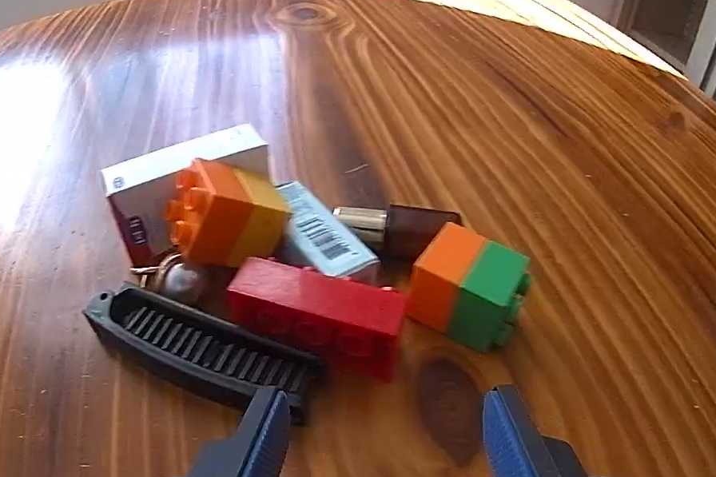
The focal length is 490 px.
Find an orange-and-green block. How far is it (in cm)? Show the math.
Location: (467, 290)
Opposite edges: (415, 262), (518, 311)
Size in pixels = sqrt((518 - 415)^2 + (311 - 262)^2) = 114 px
Physical size ≈ 4.4 cm
Distance = focal length * physical size / size in pixels = 490 * 4.4 / 114 = 18.9 cm
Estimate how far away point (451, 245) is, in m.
0.197
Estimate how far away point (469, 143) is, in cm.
31.3
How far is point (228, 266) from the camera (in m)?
0.218
